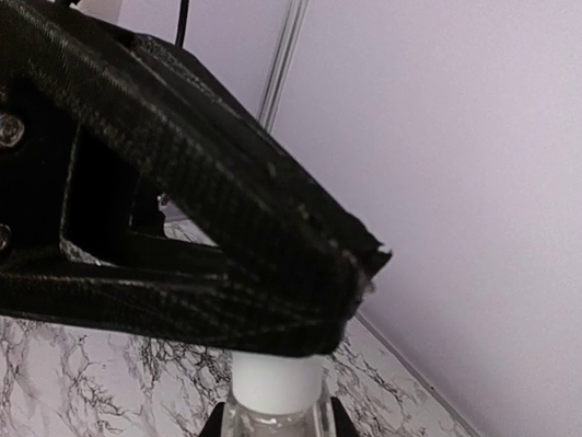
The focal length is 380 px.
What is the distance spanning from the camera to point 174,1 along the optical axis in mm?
601

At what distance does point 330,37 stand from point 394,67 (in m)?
0.174

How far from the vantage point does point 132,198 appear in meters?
0.083

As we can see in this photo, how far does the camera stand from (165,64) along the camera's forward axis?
0.071 meters

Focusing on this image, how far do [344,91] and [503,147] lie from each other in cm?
33.8

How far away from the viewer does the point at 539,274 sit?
0.477m

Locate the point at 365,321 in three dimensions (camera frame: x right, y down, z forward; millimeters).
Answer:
(154, 208, 741)

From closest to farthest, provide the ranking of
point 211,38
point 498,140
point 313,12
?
point 498,140
point 211,38
point 313,12

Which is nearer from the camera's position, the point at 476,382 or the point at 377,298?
the point at 476,382

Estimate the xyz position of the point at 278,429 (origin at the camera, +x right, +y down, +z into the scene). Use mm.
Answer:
(-2, 41, 65)

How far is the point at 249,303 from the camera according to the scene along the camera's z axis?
0.052 metres

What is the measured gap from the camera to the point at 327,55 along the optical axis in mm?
738

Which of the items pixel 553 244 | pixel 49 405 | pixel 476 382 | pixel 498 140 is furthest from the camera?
pixel 476 382

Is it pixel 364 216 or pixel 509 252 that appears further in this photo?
pixel 364 216

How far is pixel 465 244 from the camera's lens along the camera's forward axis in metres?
0.572

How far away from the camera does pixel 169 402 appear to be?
1.502ft

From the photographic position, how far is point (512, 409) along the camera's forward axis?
0.511 metres

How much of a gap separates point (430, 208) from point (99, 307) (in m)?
0.621

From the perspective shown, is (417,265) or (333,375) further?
(417,265)

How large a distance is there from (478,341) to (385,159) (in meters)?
0.362

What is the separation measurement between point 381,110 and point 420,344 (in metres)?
0.440

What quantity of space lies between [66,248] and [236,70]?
0.788 m

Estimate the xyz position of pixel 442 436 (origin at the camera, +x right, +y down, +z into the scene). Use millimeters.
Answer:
(258, 360, 524)
